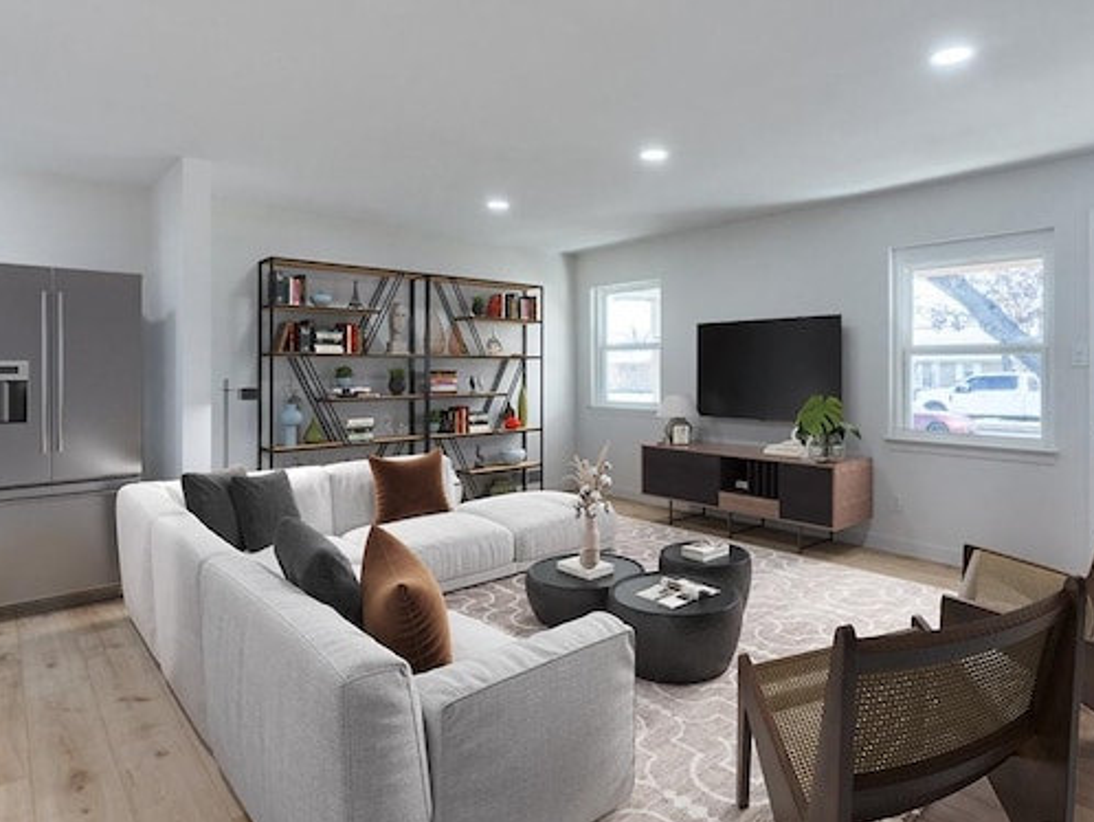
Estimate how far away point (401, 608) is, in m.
1.858
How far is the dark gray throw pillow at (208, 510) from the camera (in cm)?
323.4
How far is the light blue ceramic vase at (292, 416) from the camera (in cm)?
500.4
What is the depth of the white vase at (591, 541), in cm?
329.7
